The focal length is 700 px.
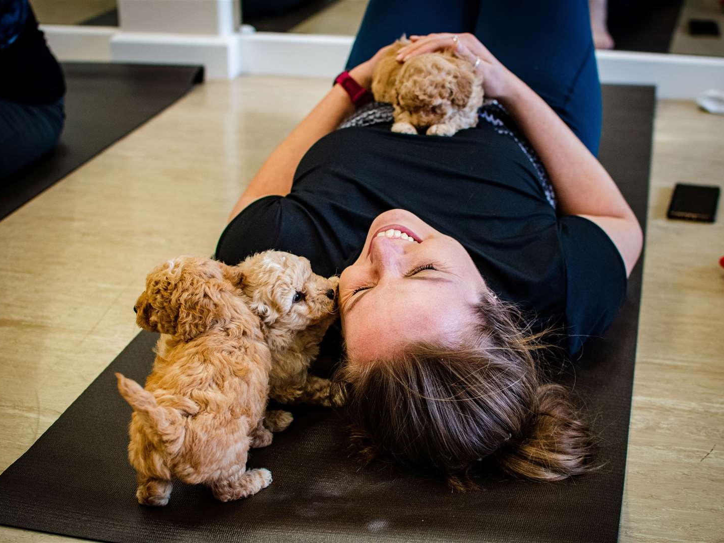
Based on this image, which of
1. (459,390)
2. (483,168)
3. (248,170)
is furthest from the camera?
(248,170)

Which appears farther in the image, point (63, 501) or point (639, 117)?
point (639, 117)

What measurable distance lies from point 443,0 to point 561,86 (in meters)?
0.52

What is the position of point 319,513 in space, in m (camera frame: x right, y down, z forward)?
(-0.08, 0.43, 1.25)

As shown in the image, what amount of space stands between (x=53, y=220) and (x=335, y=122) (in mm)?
1117

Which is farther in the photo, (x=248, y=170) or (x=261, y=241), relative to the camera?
(x=248, y=170)

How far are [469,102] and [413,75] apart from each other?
16 cm

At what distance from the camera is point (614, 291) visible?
1.55 metres

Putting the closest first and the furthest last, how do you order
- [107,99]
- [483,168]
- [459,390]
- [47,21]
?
[459,390]
[483,168]
[107,99]
[47,21]

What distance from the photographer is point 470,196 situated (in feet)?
5.18

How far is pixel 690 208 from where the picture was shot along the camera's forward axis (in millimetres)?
2530

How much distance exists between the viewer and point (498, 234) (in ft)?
5.03

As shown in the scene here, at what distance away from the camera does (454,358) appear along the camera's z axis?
3.87 ft

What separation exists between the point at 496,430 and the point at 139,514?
655 mm

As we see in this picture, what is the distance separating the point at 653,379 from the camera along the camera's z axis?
1.71 m

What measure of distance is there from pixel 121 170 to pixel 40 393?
1424 mm

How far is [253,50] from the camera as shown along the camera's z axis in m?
4.09

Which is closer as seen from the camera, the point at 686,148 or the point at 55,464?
the point at 55,464

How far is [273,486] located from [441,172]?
2.57 ft

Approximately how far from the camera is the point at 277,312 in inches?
49.6

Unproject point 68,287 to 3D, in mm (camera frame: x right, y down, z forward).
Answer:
(-850, 47, 2042)

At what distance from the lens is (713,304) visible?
2002mm

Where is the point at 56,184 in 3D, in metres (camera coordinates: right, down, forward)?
(-1.17, -0.33, 2.69)
